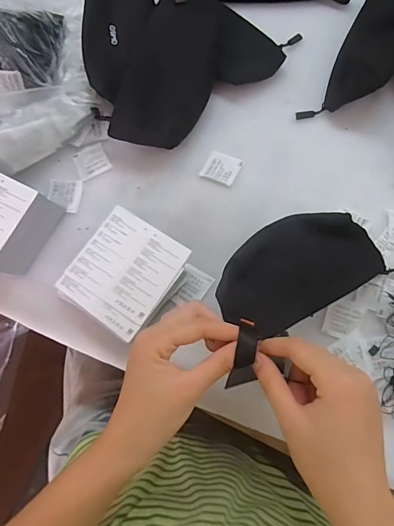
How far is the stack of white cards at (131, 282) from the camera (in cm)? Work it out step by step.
Edges: (155, 227), (91, 316)
Real size ≈ 11.8 cm
Size in pixels = √((155 - 91)² + (316 - 227)²) = 110 px
Focal length ≈ 390 px
Distance = focal length × real size / size in pixels = 390 × 11.8 / 110 = 41.8 cm
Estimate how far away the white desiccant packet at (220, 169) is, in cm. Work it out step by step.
Edges: (205, 163), (238, 175)
Real size ≈ 4.2 cm
Size in pixels = √((238 - 205)² + (175 - 163)²) = 35 px
Distance = focal length × real size / size in pixels = 390 × 4.2 / 35 = 46.8 cm
